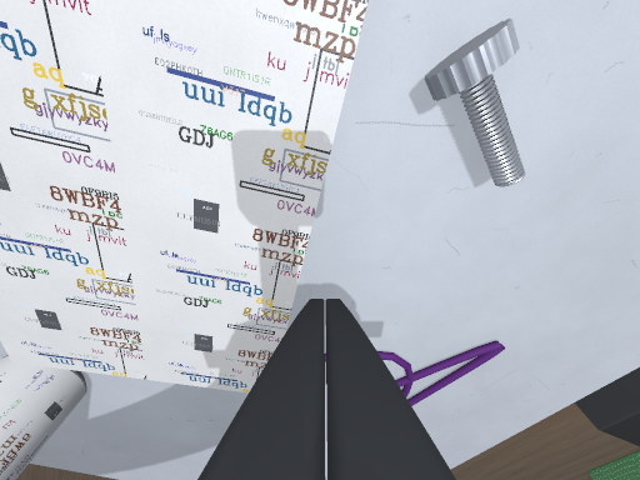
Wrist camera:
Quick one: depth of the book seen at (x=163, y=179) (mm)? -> 79 mm from the camera.
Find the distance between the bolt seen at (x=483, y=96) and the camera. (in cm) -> It's 7.7 cm away.
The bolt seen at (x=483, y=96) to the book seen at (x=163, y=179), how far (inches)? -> approx 4.2 in
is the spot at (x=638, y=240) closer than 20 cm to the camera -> yes
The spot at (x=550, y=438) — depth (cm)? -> Approximately 149.9 cm.
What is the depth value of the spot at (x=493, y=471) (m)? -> Close to 1.725 m.
